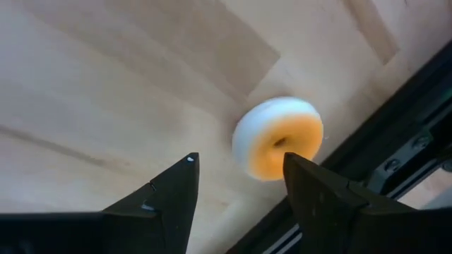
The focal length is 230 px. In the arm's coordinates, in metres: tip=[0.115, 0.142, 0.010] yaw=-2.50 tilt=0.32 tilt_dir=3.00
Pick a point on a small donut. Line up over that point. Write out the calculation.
Small donut: pixel (280, 128)
Where the gripper would land: (242, 155)
Offset right in the picture ≈ 0.018 m
Offset up in the picture ≈ 0.014 m
Picture right, in the arm's axes = (cos(yaw), sin(yaw)) = (cos(-2.50), sin(-2.50)) = (-0.801, -0.598)
Picture up, in the arm's axes = (-sin(yaw), cos(yaw)) = (0.598, -0.801)
Move = offset right * picture right + offset up * picture up = 0.018 * (-0.801, -0.598) + 0.014 * (0.598, -0.801) = (-0.006, -0.022) m
New position = tip + move = (0.115, 0.142) + (-0.006, -0.022) = (0.109, 0.120) m
Distance to move = sqrt((-0.006)^2 + (-0.022)^2) = 0.023 m
Already lined up (within 0.02 m)? 0.023 >= 0.02, so no
